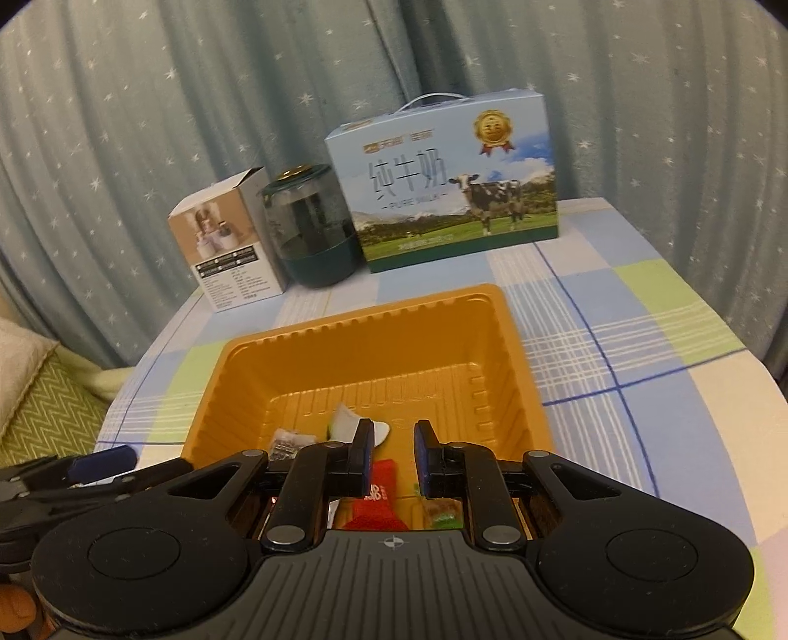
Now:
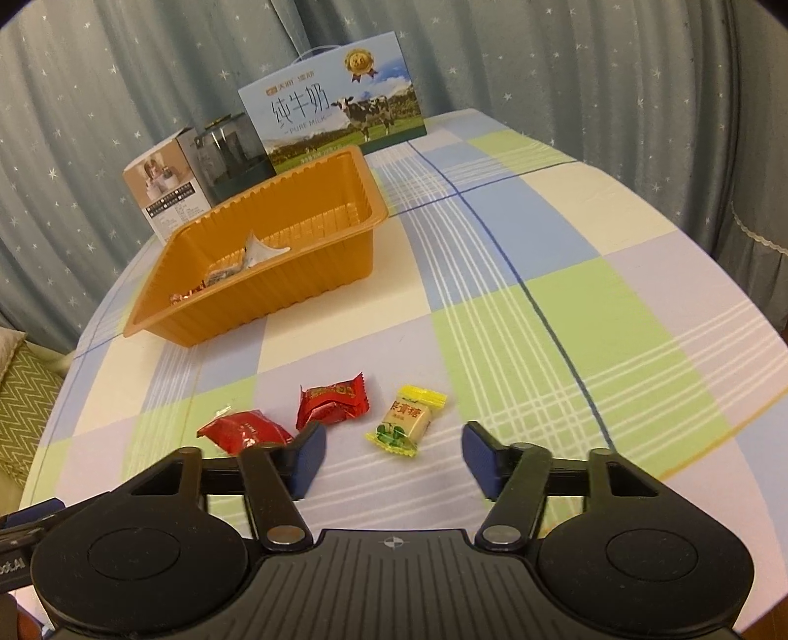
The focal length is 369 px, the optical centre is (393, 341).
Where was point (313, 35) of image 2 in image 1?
[422, 68]
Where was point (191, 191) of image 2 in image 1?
[253, 257]
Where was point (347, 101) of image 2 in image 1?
[470, 180]
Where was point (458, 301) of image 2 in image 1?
hidden
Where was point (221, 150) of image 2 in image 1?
[296, 213]
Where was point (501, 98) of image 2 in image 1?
[628, 183]
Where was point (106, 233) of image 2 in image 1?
[153, 260]
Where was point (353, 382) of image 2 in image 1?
out of view
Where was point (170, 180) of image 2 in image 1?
[228, 239]
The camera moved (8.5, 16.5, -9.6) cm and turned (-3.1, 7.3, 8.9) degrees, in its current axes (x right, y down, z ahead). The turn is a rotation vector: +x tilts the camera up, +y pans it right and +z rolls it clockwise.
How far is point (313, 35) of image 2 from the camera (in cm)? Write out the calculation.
In image 1: (422, 68)
Lens distortion: too large to triangulate
Estimated depth ≈ 57.1 cm
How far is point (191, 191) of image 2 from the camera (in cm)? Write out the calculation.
In image 1: (253, 257)
Lens distortion: too large to triangulate
Estimated depth ≈ 56.8 cm
